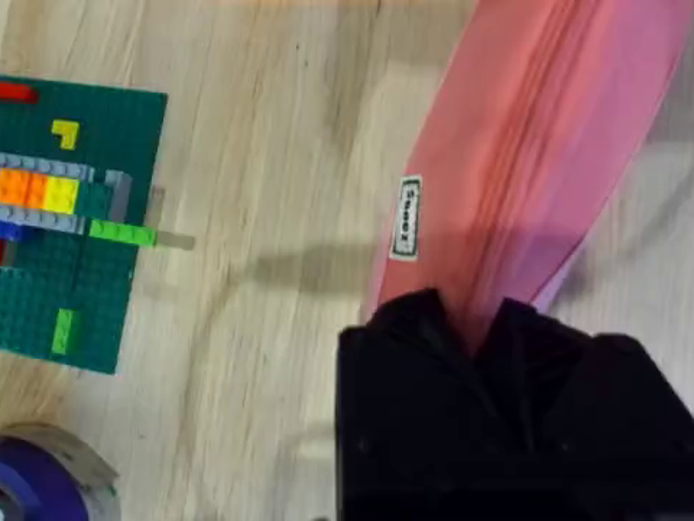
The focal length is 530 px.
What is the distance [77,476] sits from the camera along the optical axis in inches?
10.33

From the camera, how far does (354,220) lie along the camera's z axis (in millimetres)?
276

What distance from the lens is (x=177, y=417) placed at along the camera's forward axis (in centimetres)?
28.1

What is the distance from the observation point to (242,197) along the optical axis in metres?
0.29

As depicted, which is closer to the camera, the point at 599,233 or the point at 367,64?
the point at 599,233

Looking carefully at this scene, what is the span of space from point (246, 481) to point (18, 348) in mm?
153

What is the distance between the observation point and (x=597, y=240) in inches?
10.17

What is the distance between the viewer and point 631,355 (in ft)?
0.44

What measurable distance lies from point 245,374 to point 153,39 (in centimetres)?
19.8

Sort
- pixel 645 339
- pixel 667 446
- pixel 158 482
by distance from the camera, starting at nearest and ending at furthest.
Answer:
pixel 667 446 < pixel 645 339 < pixel 158 482

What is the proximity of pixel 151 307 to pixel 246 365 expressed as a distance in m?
0.06

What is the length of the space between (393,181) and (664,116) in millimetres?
132

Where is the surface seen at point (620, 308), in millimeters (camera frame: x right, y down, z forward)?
(130, 23, 254)

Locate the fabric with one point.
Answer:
(548, 145)

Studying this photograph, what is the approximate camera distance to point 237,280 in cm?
28.3

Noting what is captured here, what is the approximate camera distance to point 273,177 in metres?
0.28

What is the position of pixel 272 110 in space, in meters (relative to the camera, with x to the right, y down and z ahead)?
(-0.041, -0.082, 0.288)

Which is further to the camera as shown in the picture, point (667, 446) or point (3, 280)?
point (3, 280)

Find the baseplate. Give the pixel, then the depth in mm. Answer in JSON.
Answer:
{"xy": [42, 275], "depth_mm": 295}
